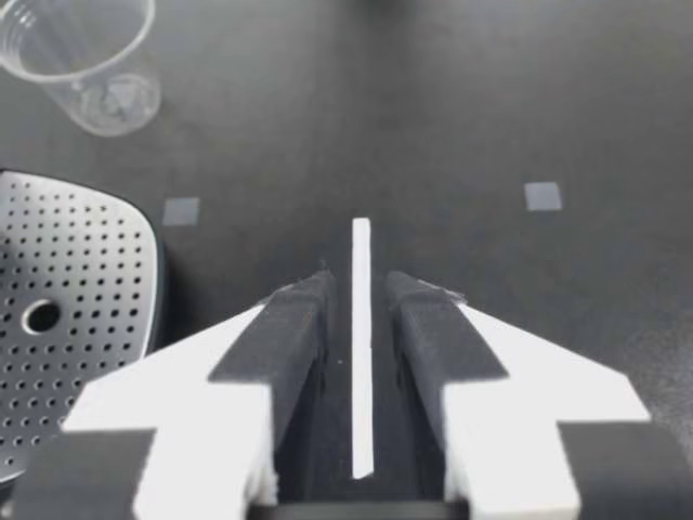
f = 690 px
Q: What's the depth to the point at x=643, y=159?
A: 40.3 centimeters
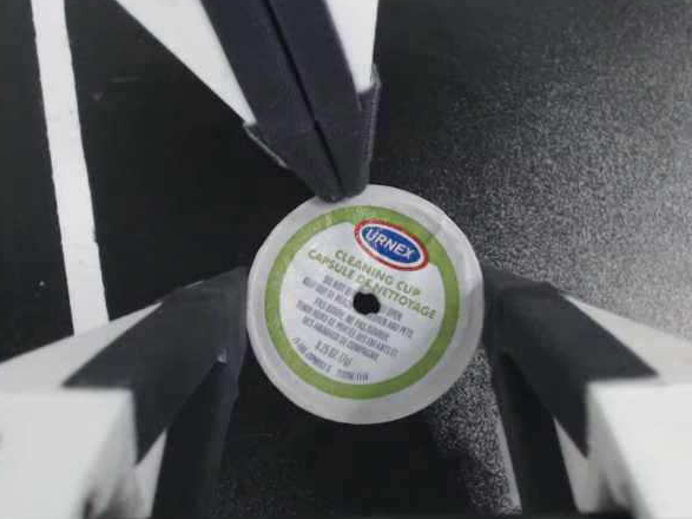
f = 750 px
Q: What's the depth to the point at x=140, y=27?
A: 20.8 centimeters
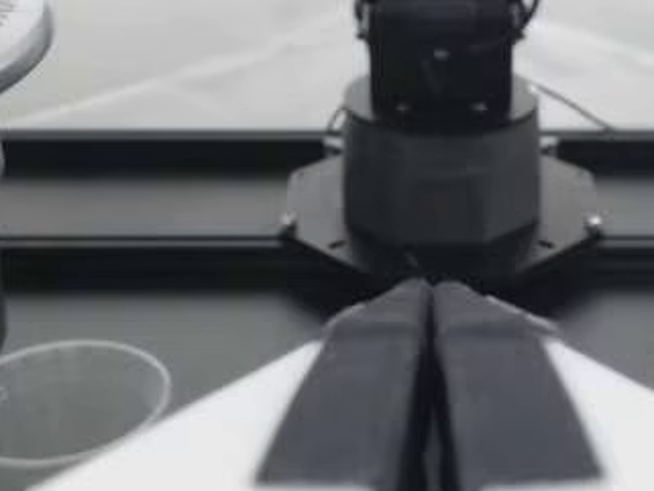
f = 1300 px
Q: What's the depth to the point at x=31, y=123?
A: 103.8 centimeters
